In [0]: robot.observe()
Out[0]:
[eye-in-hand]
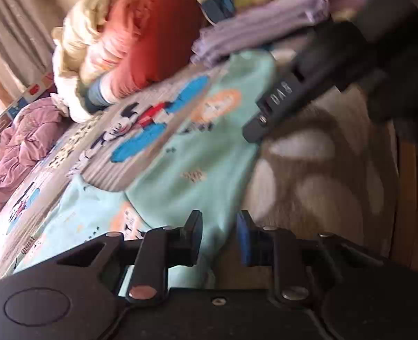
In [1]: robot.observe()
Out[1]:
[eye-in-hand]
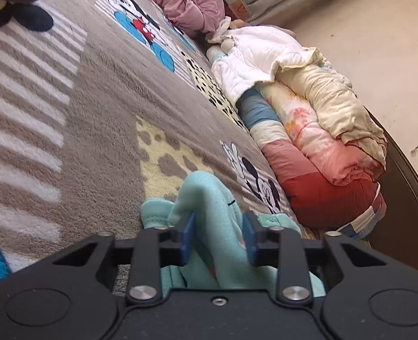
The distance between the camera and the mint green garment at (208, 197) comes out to 13.4 cm.
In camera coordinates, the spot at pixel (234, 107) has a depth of 86.0 cm.
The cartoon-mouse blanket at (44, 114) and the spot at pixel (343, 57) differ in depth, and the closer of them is the cartoon-mouse blanket at (44, 114).
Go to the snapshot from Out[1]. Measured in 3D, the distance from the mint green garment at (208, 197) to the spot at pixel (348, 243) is 7.3 cm.
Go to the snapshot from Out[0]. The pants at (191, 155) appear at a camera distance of 24.0 cm.
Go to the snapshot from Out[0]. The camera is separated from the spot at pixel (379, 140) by 22.5 cm.
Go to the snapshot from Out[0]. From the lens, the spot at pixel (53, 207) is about 42.4 cm away.
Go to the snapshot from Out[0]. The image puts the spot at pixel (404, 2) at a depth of 7.5 cm.
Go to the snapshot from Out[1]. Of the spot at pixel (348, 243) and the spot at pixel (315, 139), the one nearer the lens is the spot at pixel (348, 243).
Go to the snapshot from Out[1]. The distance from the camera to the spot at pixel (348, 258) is 7.3 cm.
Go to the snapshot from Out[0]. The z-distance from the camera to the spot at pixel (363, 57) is 10.5 cm.
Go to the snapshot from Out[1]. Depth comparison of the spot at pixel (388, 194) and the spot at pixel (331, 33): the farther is the spot at pixel (331, 33).
